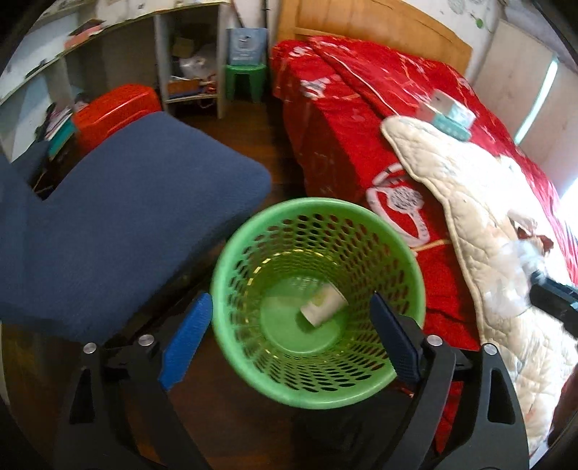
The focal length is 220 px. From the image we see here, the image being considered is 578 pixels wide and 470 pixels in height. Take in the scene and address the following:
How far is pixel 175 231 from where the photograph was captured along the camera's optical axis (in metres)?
0.280

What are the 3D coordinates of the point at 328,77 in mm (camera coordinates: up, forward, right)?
(576, 668, 139)

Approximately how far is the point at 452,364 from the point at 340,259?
0.369 meters

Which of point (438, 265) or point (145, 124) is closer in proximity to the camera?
point (438, 265)

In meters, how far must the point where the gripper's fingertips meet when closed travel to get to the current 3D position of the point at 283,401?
0.154

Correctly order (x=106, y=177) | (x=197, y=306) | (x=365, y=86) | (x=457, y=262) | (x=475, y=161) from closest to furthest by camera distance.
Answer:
(x=197, y=306)
(x=457, y=262)
(x=106, y=177)
(x=475, y=161)
(x=365, y=86)

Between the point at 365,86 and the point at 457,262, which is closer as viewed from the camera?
the point at 457,262

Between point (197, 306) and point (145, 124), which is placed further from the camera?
point (145, 124)

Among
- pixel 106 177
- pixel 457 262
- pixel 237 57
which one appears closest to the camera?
pixel 457 262

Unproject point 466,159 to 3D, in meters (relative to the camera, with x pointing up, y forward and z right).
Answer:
(0.158, 0.342, 0.371)

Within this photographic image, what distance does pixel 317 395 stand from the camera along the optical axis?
20.4cm

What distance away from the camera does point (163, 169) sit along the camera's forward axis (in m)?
0.333

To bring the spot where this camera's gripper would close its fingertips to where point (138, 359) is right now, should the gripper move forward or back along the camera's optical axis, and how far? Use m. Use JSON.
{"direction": "back", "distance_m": 0.074}

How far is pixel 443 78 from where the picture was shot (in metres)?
1.027

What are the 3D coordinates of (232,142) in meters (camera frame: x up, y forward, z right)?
(0.489, 1.090, -0.315)

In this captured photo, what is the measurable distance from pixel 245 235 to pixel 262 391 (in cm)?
18.3

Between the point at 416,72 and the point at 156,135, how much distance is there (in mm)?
1462

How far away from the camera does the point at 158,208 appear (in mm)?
293

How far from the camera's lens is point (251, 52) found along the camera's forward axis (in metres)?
1.073

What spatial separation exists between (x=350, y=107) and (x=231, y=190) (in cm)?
42.1

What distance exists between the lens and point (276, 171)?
1.009 m

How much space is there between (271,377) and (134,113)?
0.743 m

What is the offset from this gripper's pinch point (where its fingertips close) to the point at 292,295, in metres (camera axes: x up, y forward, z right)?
(-0.101, 0.349, 0.003)

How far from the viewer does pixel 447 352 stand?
5.8cm

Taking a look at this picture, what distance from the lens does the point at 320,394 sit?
20.7 centimetres

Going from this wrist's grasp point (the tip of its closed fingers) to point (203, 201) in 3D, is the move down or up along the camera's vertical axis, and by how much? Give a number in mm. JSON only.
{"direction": "up", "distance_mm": 83}

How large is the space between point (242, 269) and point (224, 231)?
0.060 metres
